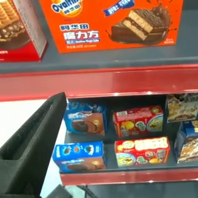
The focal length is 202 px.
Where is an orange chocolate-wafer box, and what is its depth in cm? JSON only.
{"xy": [111, 24], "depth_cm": 26.5}
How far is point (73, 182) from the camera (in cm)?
60.8
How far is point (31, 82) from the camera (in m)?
0.277
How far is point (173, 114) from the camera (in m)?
0.649
